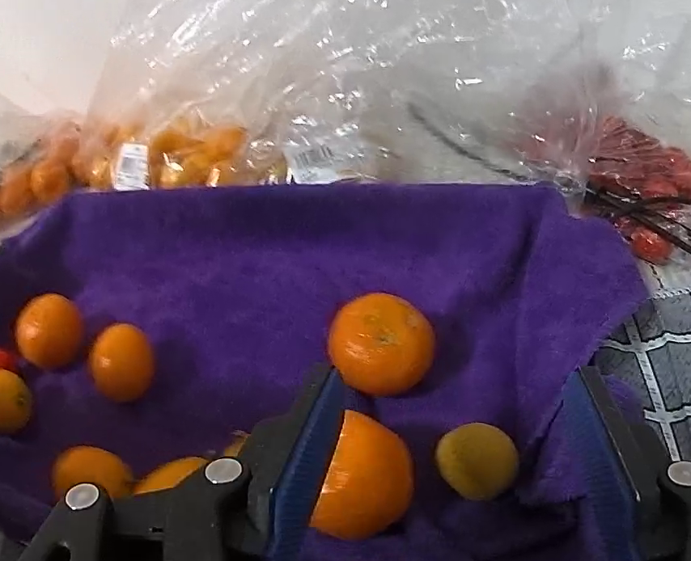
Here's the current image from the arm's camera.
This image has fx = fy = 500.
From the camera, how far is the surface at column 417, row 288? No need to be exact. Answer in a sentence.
The scene depth at the surface at column 417, row 288 is 10 inches.
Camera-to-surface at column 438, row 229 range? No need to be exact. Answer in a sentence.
The camera is separated from the surface at column 438, row 229 by 10 inches.
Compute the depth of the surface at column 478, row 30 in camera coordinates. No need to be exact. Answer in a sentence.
Measured from the camera, the surface at column 478, row 30 is 8 inches away.
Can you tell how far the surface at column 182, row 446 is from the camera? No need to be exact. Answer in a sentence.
Along the camera's viewing axis, the surface at column 182, row 446 is 8 inches out.
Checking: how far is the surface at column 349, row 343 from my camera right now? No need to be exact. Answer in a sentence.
The distance from the camera to the surface at column 349, row 343 is 8 inches.
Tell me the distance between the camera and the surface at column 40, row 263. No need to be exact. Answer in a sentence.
From where the picture was taken, the surface at column 40, row 263 is about 11 inches away.
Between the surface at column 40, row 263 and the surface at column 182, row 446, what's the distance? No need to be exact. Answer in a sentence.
Measured point to point, the surface at column 40, row 263 and the surface at column 182, row 446 are 7 inches apart.
